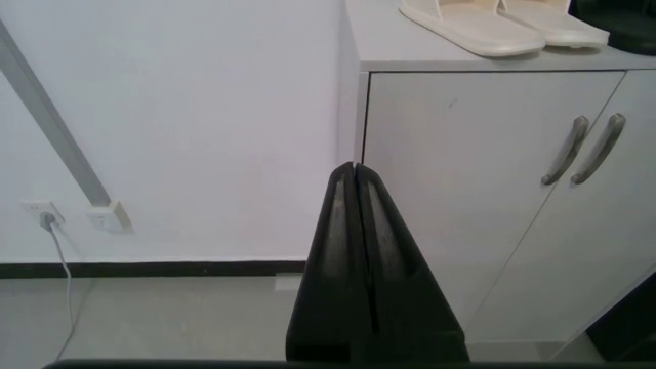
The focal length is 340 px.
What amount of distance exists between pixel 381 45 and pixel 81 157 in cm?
56.5

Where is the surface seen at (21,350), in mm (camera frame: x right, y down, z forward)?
(-632, 336, 689)

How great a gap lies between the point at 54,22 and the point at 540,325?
2.871ft

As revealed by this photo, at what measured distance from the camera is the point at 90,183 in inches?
23.81

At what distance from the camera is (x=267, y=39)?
462 millimetres

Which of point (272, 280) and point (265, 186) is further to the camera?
point (272, 280)

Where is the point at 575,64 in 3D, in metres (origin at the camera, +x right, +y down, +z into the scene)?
(0.197, -0.098, 0.255)

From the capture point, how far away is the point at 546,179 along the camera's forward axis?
1.068 feet

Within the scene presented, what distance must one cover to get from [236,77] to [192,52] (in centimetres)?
6.7

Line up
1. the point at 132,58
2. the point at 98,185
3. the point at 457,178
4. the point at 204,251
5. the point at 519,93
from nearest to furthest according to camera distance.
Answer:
the point at 519,93
the point at 457,178
the point at 132,58
the point at 98,185
the point at 204,251

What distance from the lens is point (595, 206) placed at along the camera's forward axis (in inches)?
14.35

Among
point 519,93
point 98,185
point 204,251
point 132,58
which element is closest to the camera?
point 519,93

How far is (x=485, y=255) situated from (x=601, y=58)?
0.807 ft

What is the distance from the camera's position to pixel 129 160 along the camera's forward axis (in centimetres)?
58.4

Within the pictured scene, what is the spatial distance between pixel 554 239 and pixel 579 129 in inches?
6.70

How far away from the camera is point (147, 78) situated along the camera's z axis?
1.607ft

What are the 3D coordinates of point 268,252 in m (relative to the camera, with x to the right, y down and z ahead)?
(-0.130, 0.146, 0.766)

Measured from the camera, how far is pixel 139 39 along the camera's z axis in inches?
17.93

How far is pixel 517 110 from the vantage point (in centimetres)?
27.7

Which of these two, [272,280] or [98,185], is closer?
[98,185]

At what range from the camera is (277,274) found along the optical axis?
80.9 centimetres

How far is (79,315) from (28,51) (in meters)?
0.565

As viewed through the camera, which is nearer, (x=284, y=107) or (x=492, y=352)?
(x=284, y=107)
